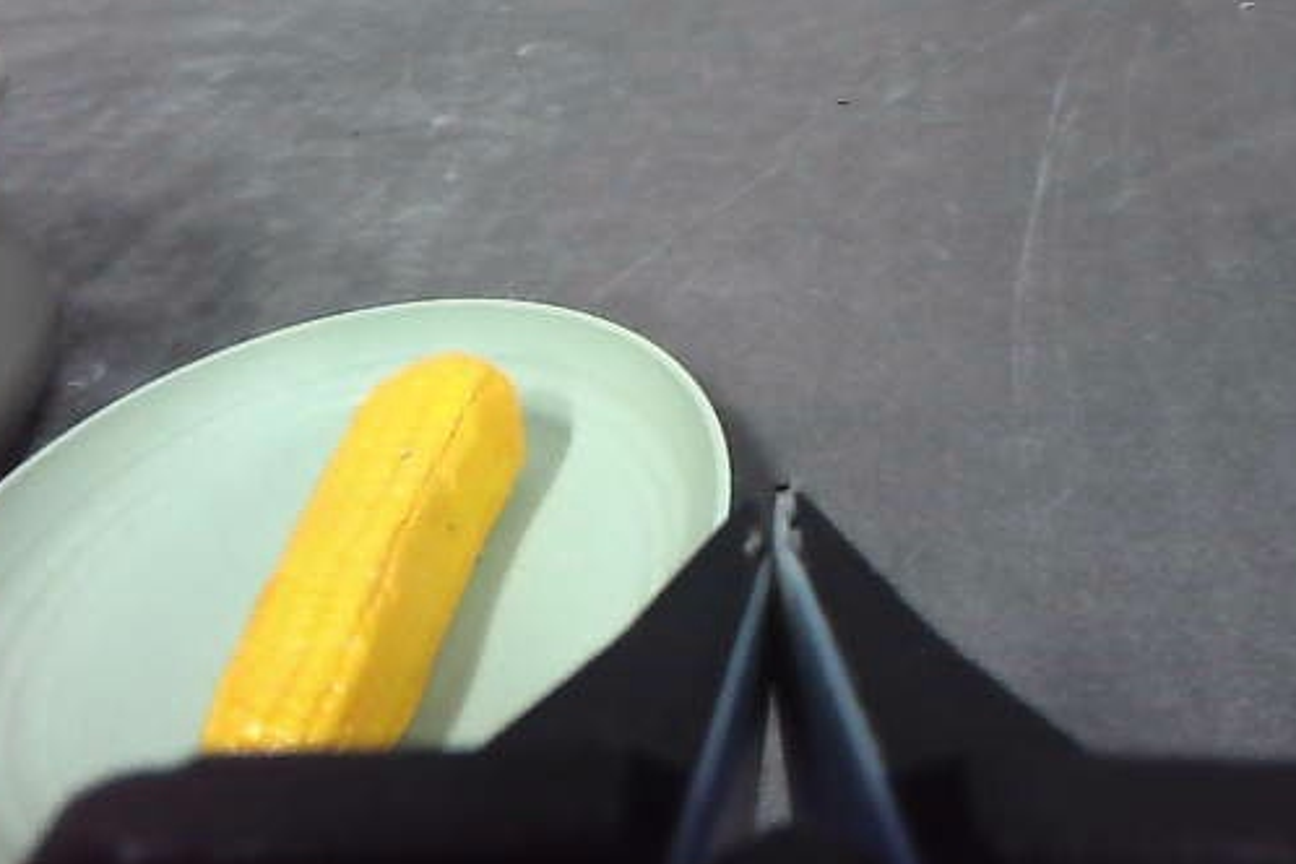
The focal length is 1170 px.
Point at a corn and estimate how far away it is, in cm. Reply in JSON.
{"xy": [378, 553], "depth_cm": 25.1}
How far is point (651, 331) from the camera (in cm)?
37.7
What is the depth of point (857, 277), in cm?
38.9
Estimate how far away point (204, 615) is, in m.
0.291
